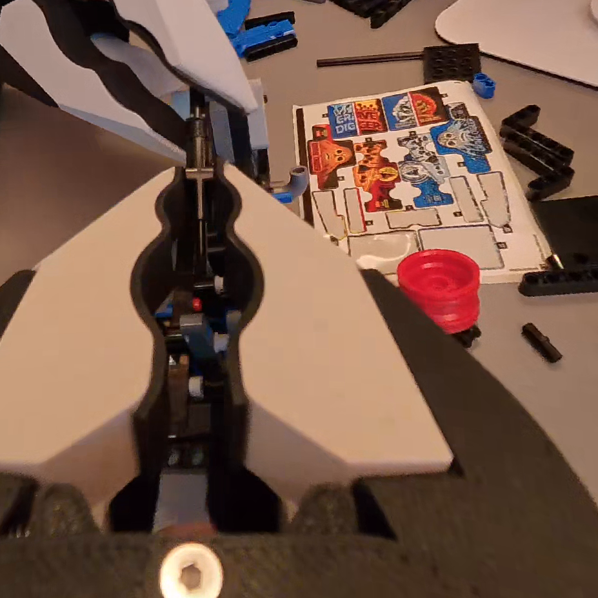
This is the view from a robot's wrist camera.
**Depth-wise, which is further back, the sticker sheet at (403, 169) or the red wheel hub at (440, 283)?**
The sticker sheet.

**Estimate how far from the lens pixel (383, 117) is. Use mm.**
About 313mm.

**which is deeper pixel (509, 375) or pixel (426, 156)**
Pixel (426, 156).

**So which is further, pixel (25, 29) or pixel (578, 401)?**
Pixel (578, 401).

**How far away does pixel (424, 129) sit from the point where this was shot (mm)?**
About 304mm.

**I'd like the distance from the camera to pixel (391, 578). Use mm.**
About 57mm.

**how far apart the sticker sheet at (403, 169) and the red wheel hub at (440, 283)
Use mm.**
About 87mm.

